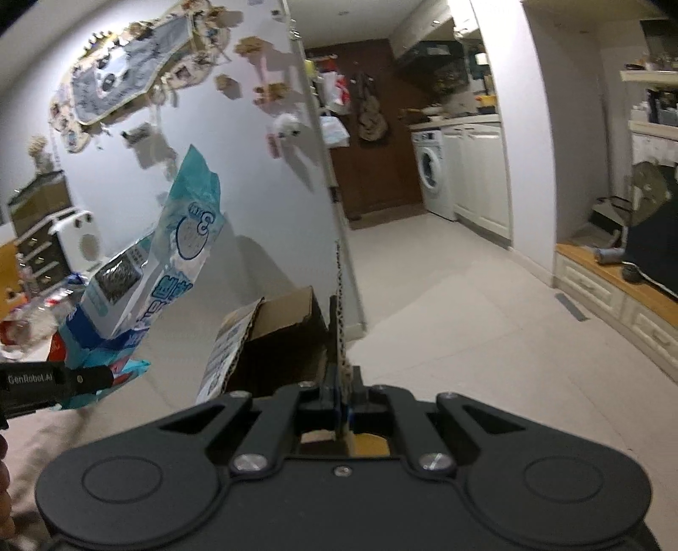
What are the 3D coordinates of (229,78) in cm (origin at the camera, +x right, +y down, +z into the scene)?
(-45.1, -82.9, 94.3)

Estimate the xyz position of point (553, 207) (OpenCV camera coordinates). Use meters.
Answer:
(1.037, -0.429, 1.283)

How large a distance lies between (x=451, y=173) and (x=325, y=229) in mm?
1634

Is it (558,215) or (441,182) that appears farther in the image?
(441,182)

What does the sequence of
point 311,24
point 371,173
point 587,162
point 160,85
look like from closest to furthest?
point 160,85 → point 587,162 → point 311,24 → point 371,173

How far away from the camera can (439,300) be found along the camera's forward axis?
5.392 ft

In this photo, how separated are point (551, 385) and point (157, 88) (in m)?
1.922

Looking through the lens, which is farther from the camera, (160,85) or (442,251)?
(442,251)

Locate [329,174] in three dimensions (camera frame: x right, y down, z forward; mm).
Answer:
(-68, -476, 1193)

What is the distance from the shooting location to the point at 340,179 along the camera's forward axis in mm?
3191

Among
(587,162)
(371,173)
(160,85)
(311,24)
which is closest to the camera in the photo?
(160,85)

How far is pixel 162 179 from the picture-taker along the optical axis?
107.7 cm

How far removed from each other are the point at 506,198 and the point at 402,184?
1.705 meters

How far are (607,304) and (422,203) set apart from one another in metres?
2.536

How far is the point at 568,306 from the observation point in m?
1.281

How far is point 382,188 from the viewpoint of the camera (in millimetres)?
3277

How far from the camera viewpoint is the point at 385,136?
119.44 inches

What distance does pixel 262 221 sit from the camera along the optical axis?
4.014 ft

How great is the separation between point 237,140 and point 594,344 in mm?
1687

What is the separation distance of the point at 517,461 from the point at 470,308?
158.0cm

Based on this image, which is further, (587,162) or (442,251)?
(442,251)

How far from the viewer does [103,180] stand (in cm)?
101.6

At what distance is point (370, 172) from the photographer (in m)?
3.189
